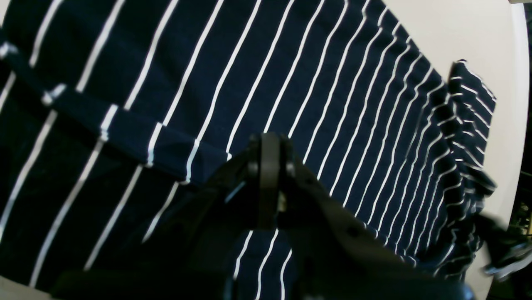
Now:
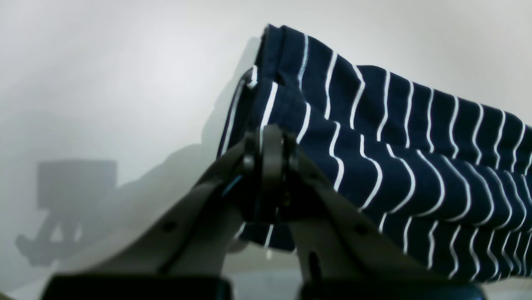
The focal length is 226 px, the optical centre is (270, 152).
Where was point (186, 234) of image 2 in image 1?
on the gripper
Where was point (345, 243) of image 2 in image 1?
on the gripper
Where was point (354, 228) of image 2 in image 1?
on the gripper
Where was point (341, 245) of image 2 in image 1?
on the gripper
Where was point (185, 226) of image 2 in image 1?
on the gripper
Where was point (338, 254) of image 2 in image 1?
on the gripper
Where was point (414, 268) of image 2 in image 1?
on the gripper
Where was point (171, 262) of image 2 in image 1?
on the gripper
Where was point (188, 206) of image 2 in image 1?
on the gripper
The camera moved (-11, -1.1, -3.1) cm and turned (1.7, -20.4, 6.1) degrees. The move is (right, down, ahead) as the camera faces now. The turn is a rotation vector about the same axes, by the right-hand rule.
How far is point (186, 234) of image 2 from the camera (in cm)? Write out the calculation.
Match in image 1: it moves with the camera, so can't triangulate
Depth ~ 6.1 cm
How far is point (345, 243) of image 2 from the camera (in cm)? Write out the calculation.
Match in image 1: it moves with the camera, so can't triangulate
Depth ~ 5.9 cm
